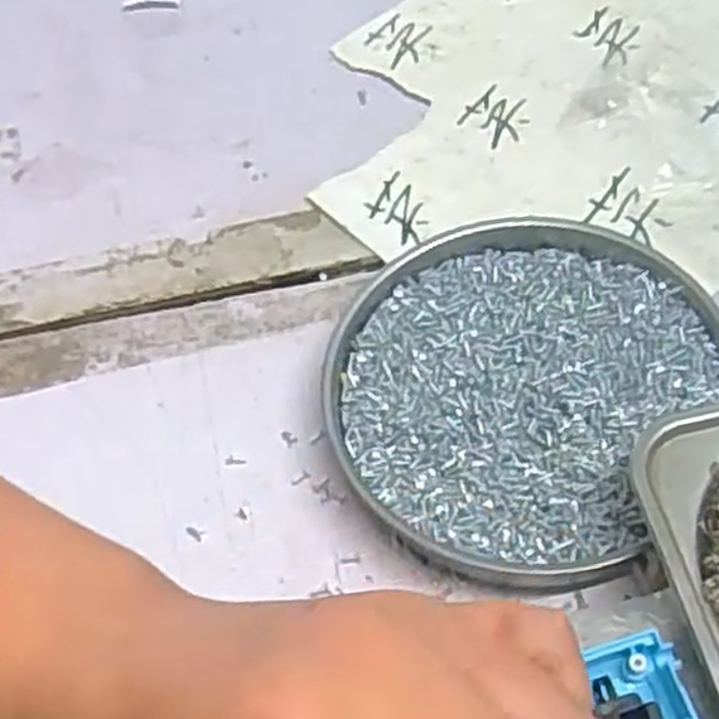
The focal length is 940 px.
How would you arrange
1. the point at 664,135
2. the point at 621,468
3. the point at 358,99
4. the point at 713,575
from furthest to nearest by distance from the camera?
the point at 358,99
the point at 664,135
the point at 621,468
the point at 713,575

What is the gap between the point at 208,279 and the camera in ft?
1.229

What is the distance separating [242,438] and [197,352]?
0.146 ft

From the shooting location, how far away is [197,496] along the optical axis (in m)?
0.328

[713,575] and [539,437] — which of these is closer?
[713,575]

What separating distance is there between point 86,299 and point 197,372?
5.6 centimetres

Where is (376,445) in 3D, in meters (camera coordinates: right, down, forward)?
(0.006, 0.029, 0.315)

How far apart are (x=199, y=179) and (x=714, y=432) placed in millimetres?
237

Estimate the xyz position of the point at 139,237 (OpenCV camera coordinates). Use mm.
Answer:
(-86, -47, 392)

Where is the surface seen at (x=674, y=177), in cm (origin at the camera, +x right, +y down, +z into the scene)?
(12.6, -7.3, 37.4)

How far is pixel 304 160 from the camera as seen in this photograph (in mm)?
407

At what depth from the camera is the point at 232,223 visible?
15.43 inches

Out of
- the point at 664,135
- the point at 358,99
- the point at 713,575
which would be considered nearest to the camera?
the point at 713,575

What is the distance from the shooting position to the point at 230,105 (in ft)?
1.425

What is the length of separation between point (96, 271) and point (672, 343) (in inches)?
8.69

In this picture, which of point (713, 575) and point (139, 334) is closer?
point (713, 575)

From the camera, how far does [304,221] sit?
1.272 ft

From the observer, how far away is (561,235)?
34.7 centimetres

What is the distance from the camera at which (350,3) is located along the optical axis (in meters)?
0.468

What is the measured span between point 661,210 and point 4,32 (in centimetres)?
31.2

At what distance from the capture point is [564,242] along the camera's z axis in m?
0.347

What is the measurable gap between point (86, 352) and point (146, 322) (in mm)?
25

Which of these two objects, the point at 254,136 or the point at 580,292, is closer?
the point at 580,292
